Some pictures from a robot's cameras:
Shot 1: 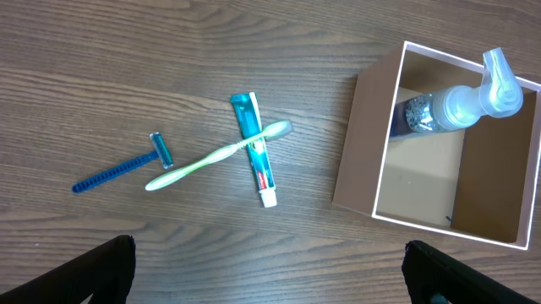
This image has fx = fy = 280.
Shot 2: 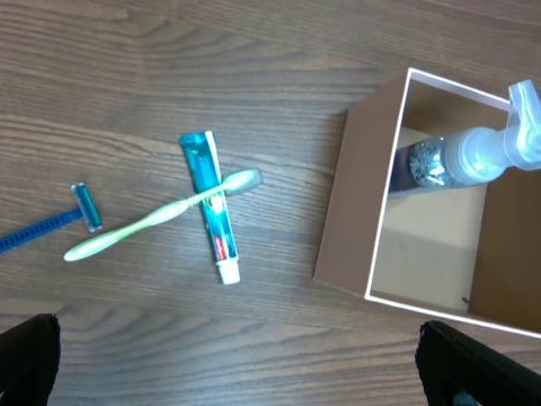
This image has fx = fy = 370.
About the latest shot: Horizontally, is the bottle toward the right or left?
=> right
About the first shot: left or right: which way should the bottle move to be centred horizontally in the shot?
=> left
